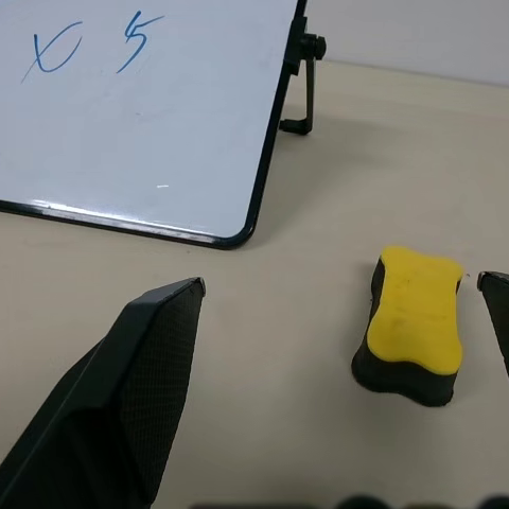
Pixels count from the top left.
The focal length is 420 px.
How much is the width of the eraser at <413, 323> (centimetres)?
Around 3.8 cm across.

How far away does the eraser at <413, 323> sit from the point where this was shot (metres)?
Depth: 0.176 m.

